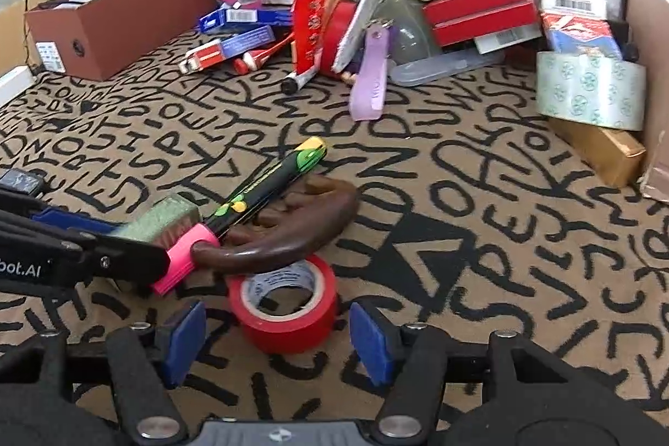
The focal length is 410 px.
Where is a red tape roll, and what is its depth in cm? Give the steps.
Pixel: (295, 332)
Edge pixels: (239, 321), (336, 296)
Apparent size = sqrt((336 - 239)**2 + (321 - 296)**2) = 100 px
Real size ~ 4.2 cm
Distance from the camera = focal length * real size / apparent size = 410 * 4.2 / 100 = 17.2 cm
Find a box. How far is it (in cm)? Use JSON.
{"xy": [118, 19], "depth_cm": 45.6}
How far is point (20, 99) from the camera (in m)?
0.49
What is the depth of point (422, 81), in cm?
33.1
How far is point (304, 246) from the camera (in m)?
0.18
